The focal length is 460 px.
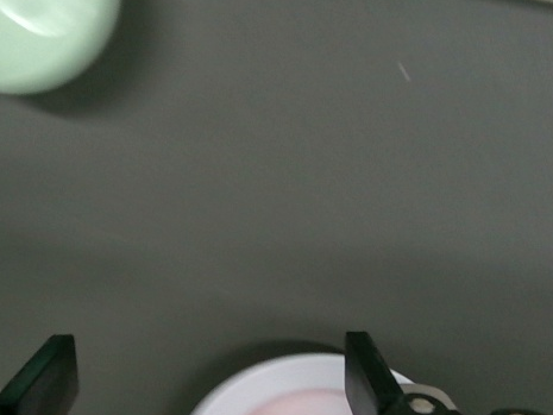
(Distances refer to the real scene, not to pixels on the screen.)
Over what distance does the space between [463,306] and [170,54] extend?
0.957 ft

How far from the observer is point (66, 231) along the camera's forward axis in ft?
1.122

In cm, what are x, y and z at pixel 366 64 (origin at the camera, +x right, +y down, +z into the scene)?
(6.3, -10.1, 32.7)

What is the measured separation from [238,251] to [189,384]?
0.397 feet

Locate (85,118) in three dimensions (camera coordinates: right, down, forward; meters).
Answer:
(-0.139, -0.065, 0.323)

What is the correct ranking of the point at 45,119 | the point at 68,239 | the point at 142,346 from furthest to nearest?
the point at 142,346
the point at 68,239
the point at 45,119

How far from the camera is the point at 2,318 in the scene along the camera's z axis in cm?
35.5

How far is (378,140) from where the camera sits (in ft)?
1.113

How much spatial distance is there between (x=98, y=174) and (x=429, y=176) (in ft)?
0.805

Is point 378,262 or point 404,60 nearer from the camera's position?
point 404,60

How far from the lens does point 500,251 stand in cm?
36.3

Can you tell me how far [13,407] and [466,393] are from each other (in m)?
0.368

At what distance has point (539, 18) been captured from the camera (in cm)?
32.6

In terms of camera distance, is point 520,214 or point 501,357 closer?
point 520,214

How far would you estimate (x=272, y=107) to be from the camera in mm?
329

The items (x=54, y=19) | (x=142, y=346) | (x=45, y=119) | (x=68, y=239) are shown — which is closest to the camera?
(x=54, y=19)

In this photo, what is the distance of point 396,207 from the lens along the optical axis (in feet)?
1.153

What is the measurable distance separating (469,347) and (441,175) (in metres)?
0.142

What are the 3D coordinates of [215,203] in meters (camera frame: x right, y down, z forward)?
(-0.046, -0.003, 0.343)

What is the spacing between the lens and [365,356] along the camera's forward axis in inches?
5.29

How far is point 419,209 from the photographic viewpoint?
0.352 meters

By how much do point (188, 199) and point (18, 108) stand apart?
0.141m

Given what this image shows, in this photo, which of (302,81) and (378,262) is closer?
(302,81)
